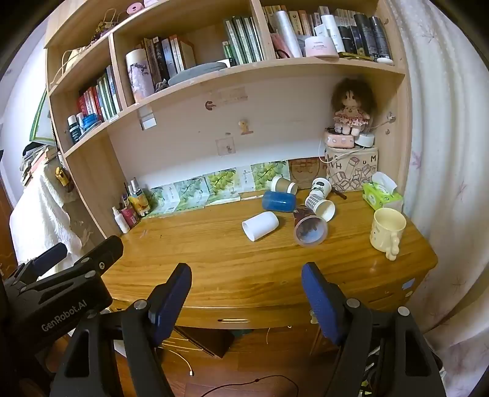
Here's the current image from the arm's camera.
Prompt: If the cream mug and the white cup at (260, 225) were packed into a tray keeping their left-to-right order from the photo, which end would the white cup go in, left or right?
Response: left

Prompt: From the camera's view, which side of the cream mug should I push, right or left, to slide it away from the white cup?
Response: left

